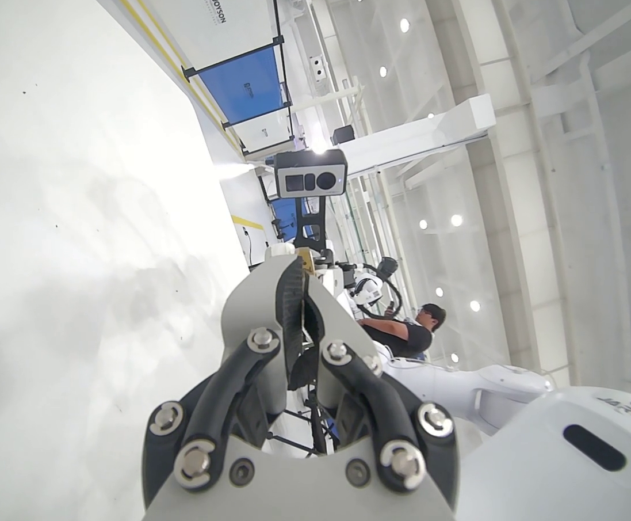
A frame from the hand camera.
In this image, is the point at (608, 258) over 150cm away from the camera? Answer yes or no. Yes
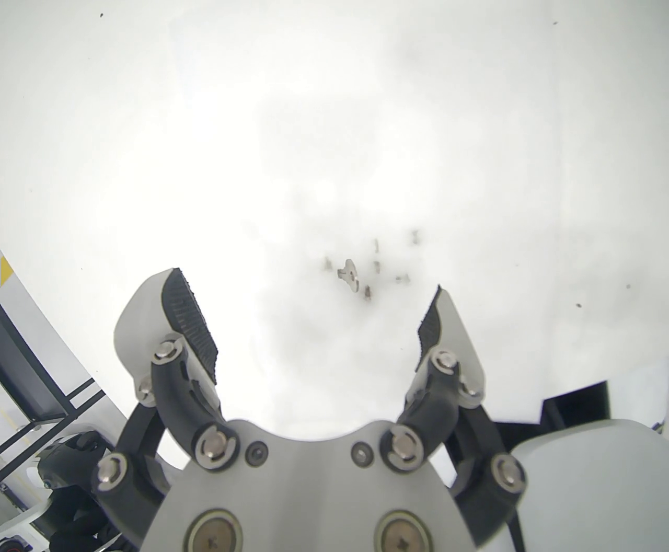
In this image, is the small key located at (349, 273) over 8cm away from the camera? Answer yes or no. Yes
